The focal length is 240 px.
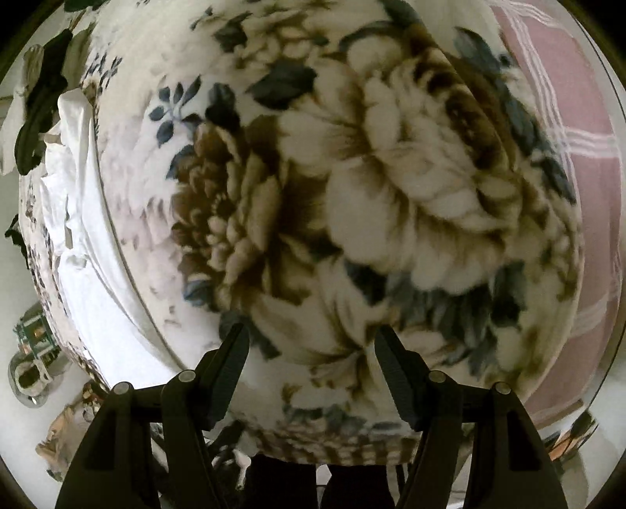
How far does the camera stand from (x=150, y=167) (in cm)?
22.6

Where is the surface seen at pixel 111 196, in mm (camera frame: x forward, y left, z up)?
(254, 284, 99)

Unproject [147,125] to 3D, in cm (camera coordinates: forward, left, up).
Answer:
(21.1, 19.6, 17.0)

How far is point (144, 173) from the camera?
228 millimetres

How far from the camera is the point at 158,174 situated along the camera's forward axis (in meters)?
0.23

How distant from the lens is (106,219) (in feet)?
0.89

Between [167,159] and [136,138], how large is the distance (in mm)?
75

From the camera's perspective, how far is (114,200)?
253mm

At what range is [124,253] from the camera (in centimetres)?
26.8

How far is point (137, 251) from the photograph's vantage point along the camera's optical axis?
25.9 cm

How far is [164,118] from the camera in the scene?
0.20 m

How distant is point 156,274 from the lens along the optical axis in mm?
255

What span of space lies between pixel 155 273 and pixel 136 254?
43 millimetres

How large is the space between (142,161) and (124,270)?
158 millimetres

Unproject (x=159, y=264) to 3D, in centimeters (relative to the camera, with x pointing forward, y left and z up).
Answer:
(25.2, 17.7, 0.1)
